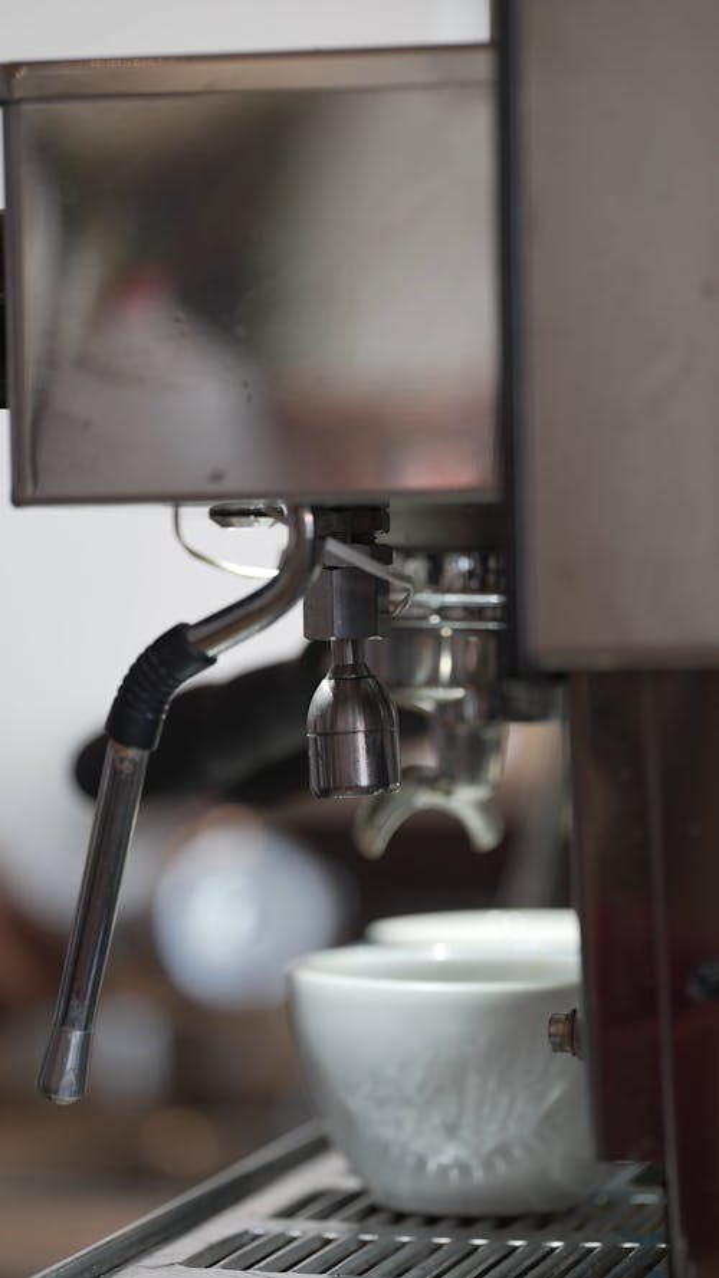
What would the metal knob at (353, 729) measure tip to tip? Roughly is fine. Approx. 4 cm.
The steam wand at (128, 791) length? Roughly is fine. Approx. 16 cm.
What length does the cup rim at (443, 966) have? Roughly is fine. Approx. 10 cm.
Can you tell how far the metal knob at (353, 729) is from the camera? Roughly is fine. Approx. 76 cm.
The steam wand at (128, 791) — how wide is it in reality? Roughly is fine. Approx. 1 cm.
Does a 4 cm opening suffice to grasp the white ceramic cup at (447, 1077) across its width? (Y/N) N.
